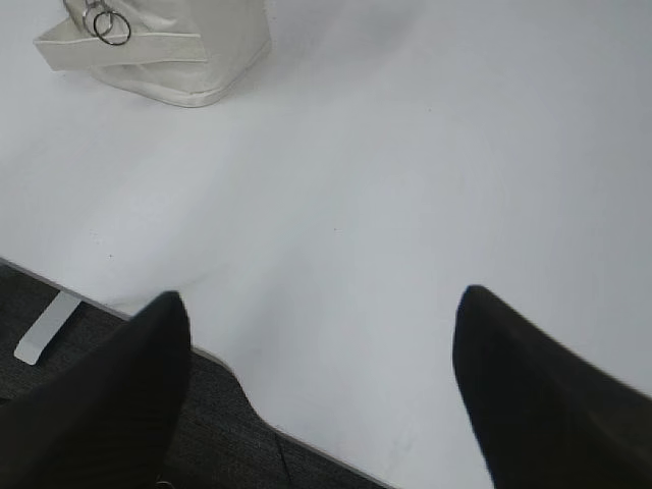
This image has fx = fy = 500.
distance from camera to the spot at (31, 117)? Reply in plain English.
Approximately 523 millimetres.
distance from camera to the spot at (432, 323)? Reply in plain English.
Approximately 344 millimetres.
distance from camera to the spot at (371, 404)? Reply in plain English.
Approximately 315 millimetres.
distance from camera to the spot at (597, 157)? Reply in plain English.
Approximately 418 millimetres.
distance from camera to the spot at (129, 217)? Reply in plain English.
Approximately 433 millimetres.
distance from camera to the spot at (478, 235)? Reply in plain English.
Approximately 382 millimetres.
